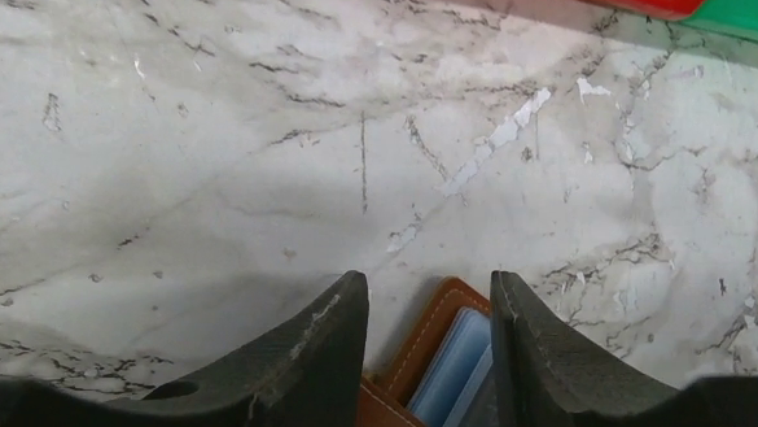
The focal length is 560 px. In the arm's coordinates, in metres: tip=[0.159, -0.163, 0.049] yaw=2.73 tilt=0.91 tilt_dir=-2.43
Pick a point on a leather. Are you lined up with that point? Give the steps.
Leather: at (386, 421)
Where the gripper would land, going straight down: (374, 261)
Offset right in the image ≈ -0.005 m, ignoring height (the point only appears right of the landing spot because of the viewpoint)
Offset up in the image ≈ -0.045 m
Image right, in the arm's axes = (cos(yaw), sin(yaw)) = (cos(2.73), sin(2.73)) = (-0.916, 0.400)
Image up, in the arm's axes = (-sin(yaw), cos(yaw)) = (-0.400, -0.916)
Move = offset right × image right + offset up × image up = -0.005 × (-0.916, 0.400) + (-0.045) × (-0.400, -0.916) = (0.023, 0.039) m
New position = tip + move = (0.159, -0.163) + (0.023, 0.039) = (0.182, -0.124) m
Length of the move = √(0.023² + 0.039²) = 0.045 m
Lined up (within 0.02 m)? 0.045 ≥ 0.02, so no
